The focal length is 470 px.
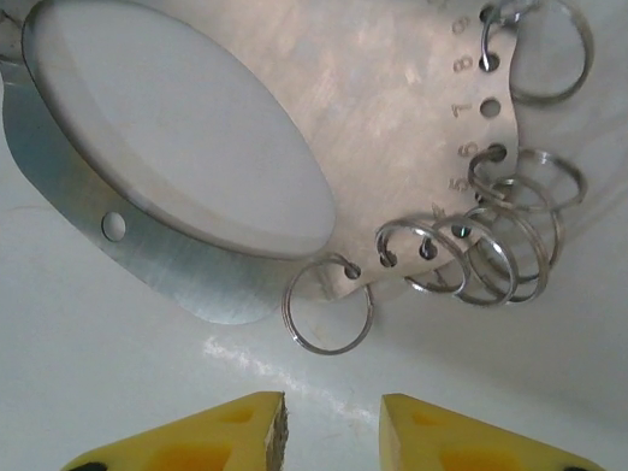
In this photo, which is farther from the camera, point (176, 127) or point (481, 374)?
point (176, 127)

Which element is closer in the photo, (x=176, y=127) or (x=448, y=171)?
(x=448, y=171)

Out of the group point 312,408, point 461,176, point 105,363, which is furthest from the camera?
point 105,363

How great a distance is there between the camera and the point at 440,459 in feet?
0.22

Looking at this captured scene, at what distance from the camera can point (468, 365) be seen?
113 millimetres

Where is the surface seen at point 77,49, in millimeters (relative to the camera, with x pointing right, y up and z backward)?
(-72, 57, -146)

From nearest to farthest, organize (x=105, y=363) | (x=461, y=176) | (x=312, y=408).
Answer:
(x=461, y=176), (x=312, y=408), (x=105, y=363)

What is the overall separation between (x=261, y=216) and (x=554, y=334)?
0.08 m

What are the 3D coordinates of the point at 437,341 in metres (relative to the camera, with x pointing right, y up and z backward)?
(0.030, -0.026, -0.115)

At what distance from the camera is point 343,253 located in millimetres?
121

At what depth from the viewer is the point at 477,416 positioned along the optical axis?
113 mm

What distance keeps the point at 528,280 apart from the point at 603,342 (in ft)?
0.07

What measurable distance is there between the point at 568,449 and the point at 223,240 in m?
0.10

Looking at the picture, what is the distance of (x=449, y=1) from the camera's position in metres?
0.11

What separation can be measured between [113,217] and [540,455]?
0.13 meters

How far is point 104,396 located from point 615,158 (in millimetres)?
162

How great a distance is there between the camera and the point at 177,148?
0.14m

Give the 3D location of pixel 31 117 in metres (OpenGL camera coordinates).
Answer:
(-0.091, 0.038, -0.155)

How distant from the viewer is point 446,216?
11.1 centimetres

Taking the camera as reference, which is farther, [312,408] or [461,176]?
[312,408]

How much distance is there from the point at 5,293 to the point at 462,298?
0.516 ft

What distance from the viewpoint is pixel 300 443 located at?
13.2 centimetres

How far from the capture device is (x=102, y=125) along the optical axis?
14.6 cm
